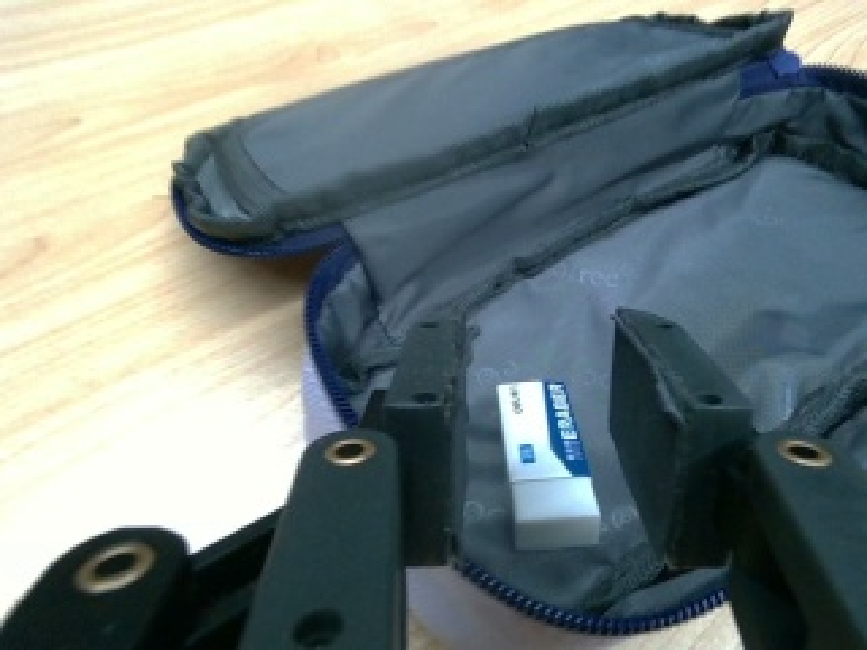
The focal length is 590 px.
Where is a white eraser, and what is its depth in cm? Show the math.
Pixel: (548, 467)
Endpoints: (540, 382), (560, 548)
Apparent size = √((560 - 540)² + (548 - 382)²) = 167 px
Physical size ≈ 4.1 cm
Depth = focal length · physical size / apparent size = 590 · 4.1 / 167 = 14.5 cm
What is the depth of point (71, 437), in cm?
15.7
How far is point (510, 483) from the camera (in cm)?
13.7
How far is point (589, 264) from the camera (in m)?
0.193
